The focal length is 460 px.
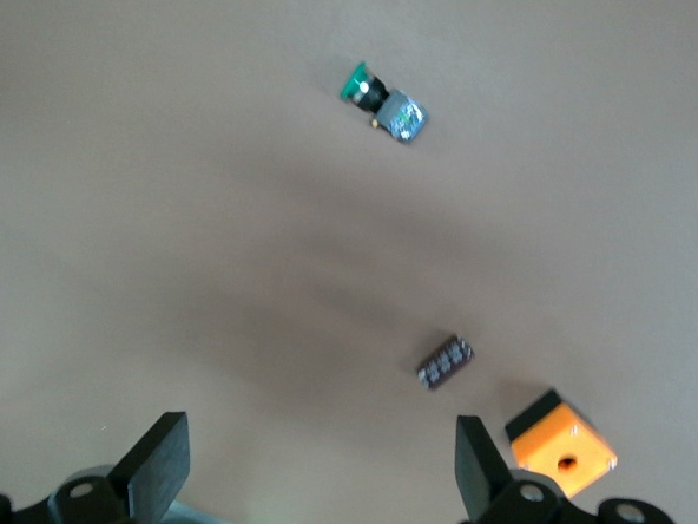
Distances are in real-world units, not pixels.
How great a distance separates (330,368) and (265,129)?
273 millimetres

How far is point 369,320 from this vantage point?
0.506 metres

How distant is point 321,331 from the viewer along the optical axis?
0.514 meters

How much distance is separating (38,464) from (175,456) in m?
0.625

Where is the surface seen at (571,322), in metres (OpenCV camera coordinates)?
(0.241, 0.066, 0.489)

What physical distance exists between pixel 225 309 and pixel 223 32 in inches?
11.16

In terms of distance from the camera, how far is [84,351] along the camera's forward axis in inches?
21.51

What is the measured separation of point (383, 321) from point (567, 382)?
8.76 inches

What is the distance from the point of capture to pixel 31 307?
0.532 m

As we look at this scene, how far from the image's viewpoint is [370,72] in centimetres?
42.5

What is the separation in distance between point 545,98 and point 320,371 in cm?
37.1

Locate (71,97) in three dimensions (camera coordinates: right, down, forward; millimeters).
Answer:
(-275, -163, 452)

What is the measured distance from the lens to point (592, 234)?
0.457 metres

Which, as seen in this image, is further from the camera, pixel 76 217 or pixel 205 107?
pixel 76 217

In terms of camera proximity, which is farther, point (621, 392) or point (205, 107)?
point (621, 392)

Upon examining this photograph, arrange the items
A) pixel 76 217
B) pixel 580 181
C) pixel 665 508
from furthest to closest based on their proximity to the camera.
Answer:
pixel 665 508 > pixel 76 217 > pixel 580 181

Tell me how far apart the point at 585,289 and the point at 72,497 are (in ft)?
1.599

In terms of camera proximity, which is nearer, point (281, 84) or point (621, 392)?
point (281, 84)

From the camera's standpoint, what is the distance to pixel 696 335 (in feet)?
1.586

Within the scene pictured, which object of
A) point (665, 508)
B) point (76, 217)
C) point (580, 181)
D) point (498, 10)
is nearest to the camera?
point (498, 10)

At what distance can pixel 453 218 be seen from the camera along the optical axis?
18.23 inches

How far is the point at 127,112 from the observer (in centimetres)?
45.3

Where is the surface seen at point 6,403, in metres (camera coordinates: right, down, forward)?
(-0.433, 0.178, 0.580)
